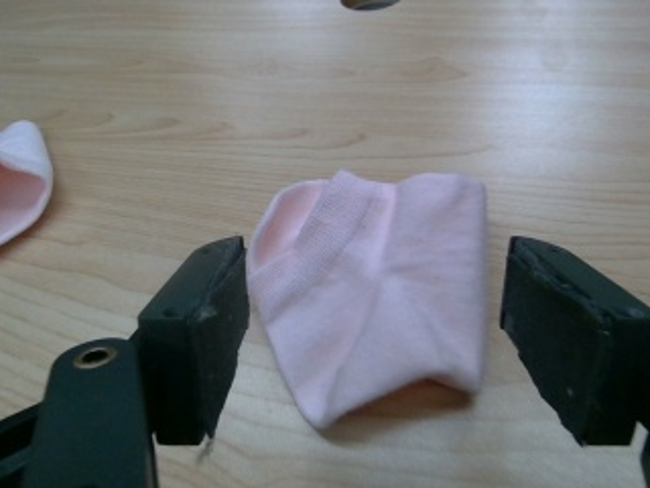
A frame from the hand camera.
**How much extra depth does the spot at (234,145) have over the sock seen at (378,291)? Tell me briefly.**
Roughly 95 mm.

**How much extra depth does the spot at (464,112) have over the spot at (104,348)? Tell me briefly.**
Roughly 164 mm.

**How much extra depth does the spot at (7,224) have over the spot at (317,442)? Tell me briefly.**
Roughly 90 mm.

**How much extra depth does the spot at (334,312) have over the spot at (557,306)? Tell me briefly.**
Roughly 84 mm.

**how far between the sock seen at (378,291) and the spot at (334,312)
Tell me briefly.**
Somewhere around 19 mm.

